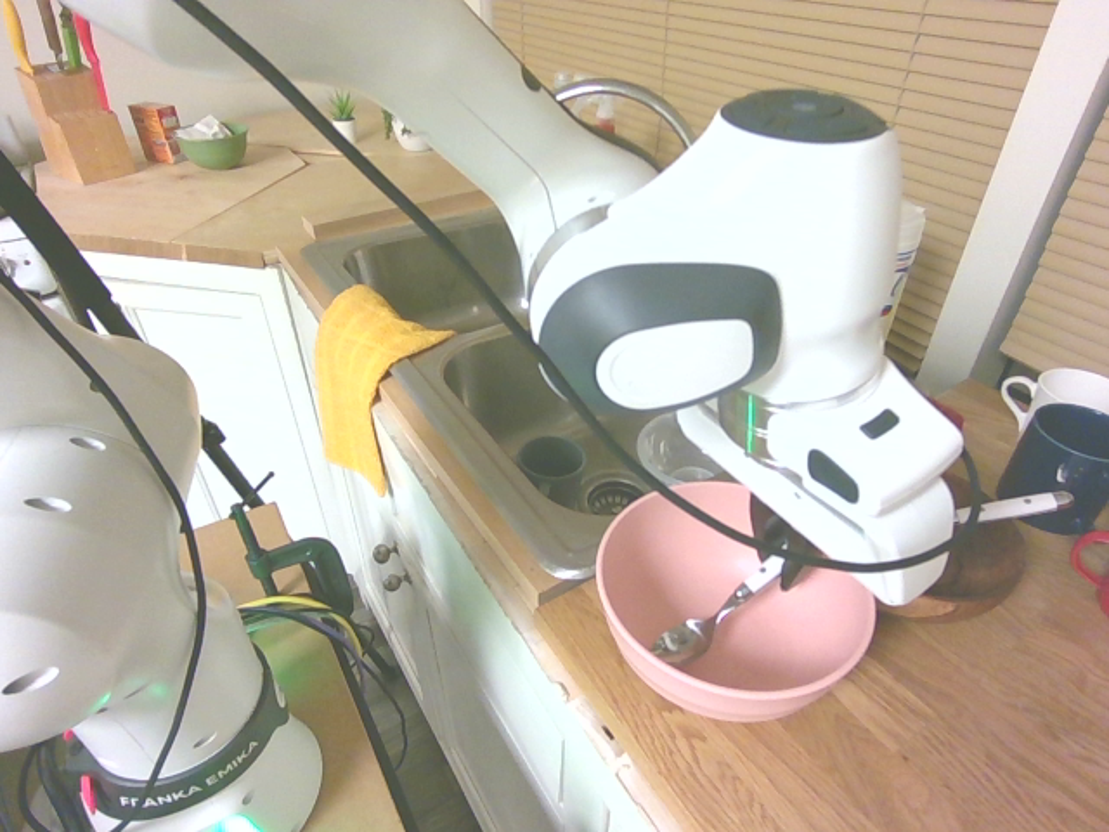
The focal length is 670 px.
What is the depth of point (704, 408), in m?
0.462
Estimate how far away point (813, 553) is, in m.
0.467
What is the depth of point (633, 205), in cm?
29.7
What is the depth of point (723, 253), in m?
0.282
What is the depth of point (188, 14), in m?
0.198
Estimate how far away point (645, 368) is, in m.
0.295
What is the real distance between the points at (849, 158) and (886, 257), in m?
0.052
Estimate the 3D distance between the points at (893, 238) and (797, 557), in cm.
23.6
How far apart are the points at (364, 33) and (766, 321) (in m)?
0.199
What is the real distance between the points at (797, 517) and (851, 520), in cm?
4.6
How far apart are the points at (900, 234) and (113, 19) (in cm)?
30.3
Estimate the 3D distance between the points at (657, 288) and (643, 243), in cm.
2.2
